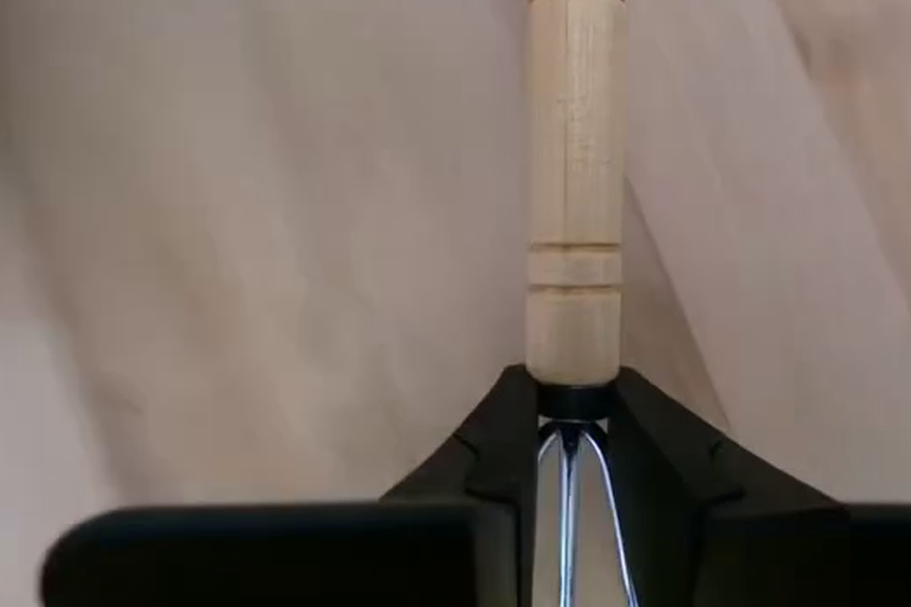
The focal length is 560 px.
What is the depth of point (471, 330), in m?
0.12
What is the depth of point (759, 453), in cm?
11.8
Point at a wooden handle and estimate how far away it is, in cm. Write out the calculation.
Pixel: (596, 162)
Endpoints: (531, 183), (621, 184)
Size in pixels = sqrt((621 - 531)**2 + (184 - 183)**2) = 90 px
Physical size ~ 1.5 cm
Distance = focal length * physical size / size in pixels = 560 * 1.5 / 90 = 9.3 cm
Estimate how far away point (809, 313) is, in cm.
12.0
